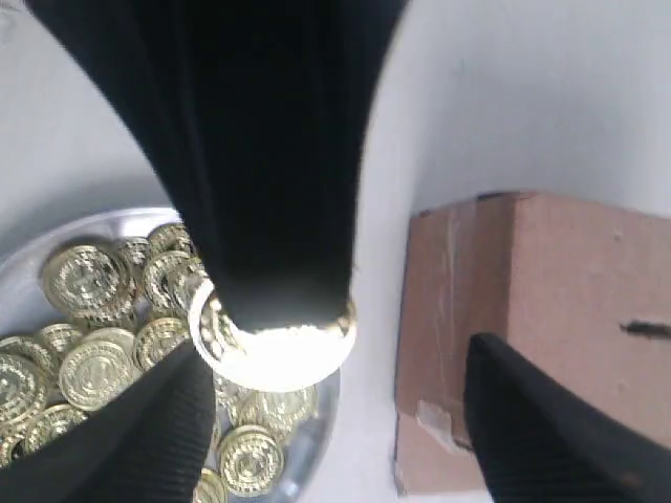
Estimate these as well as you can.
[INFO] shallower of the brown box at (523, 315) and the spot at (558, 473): the spot at (558, 473)
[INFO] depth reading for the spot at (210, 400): 10.3 centimeters
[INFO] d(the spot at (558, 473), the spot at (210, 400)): 6.4 centimeters
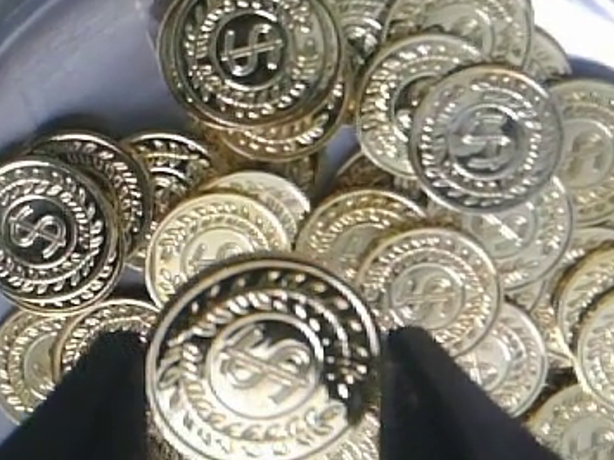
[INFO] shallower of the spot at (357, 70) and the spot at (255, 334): the spot at (255, 334)
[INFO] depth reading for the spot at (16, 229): 18.7 centimeters
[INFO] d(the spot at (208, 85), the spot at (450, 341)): 7.9 centimeters
